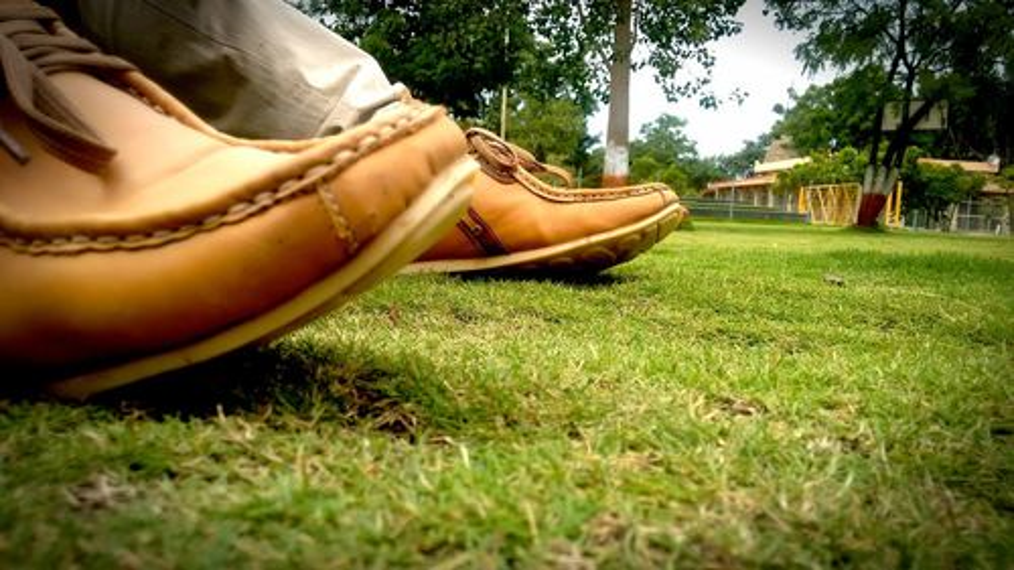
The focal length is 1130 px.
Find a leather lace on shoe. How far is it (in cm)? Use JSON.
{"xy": [510, 157], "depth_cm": 66.2}
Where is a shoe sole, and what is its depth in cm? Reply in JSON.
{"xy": [313, 297], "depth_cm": 35.4}
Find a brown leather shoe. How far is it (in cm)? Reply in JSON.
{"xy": [546, 220], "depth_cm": 65.7}
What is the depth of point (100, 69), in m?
0.389
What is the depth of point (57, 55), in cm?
38.1
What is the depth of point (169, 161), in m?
0.366
